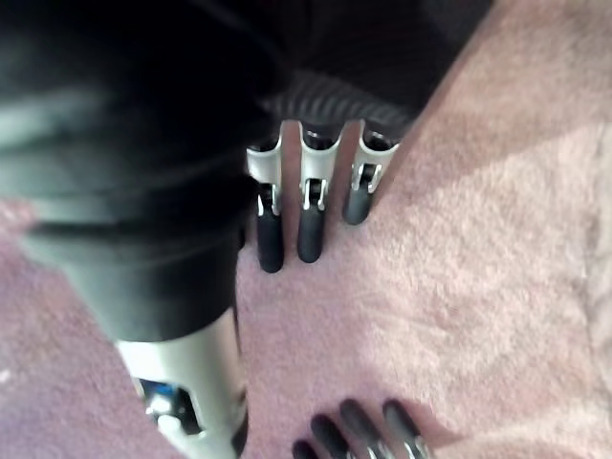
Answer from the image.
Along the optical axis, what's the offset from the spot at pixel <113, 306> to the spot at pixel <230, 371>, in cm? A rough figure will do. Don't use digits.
three centimetres

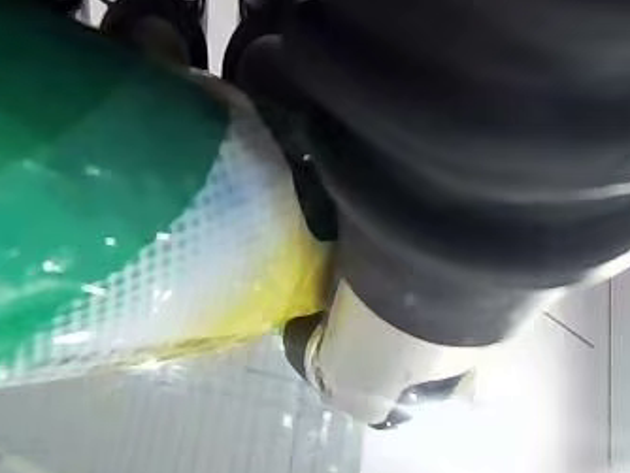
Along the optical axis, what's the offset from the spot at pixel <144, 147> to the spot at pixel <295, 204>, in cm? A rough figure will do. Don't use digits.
two centimetres

